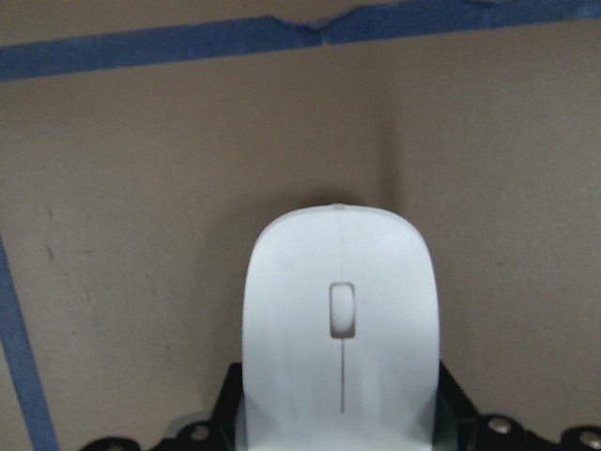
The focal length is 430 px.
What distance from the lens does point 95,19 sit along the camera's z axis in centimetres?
12.9

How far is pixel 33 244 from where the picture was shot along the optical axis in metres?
0.146

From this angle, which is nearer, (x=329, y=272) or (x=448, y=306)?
(x=329, y=272)

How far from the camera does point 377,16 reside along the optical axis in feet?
0.424

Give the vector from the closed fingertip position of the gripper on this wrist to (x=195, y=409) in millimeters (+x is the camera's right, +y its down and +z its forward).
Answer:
(-52, 10, 3)

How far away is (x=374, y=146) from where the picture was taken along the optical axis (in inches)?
5.46

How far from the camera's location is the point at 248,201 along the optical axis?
0.143 m

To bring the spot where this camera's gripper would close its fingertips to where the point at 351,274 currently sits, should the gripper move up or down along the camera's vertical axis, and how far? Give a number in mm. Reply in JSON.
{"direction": "up", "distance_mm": 45}

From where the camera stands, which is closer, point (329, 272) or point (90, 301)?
point (329, 272)

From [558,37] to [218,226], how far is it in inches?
4.78

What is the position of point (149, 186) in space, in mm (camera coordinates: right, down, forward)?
(-51, -12, 142)

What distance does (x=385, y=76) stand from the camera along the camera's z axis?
0.438ft

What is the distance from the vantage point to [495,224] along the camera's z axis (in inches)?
5.73

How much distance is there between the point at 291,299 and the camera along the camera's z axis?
12.6cm

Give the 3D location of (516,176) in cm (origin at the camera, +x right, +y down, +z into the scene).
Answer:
(6.9, -1.5, 14.1)

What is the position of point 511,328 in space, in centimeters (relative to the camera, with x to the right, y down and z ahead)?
(7.3, 3.8, 15.5)

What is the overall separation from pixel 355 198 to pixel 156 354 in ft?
0.298

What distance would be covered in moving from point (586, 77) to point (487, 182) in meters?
0.043

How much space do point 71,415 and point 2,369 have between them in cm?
3.0

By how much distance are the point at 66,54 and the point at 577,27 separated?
155 mm

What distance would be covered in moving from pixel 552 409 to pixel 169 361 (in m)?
0.145

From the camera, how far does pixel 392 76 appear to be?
0.133 meters

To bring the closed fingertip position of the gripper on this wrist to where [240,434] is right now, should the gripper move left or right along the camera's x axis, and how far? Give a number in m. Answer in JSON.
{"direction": "left", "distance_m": 0.030}

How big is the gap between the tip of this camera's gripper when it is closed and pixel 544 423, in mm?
82
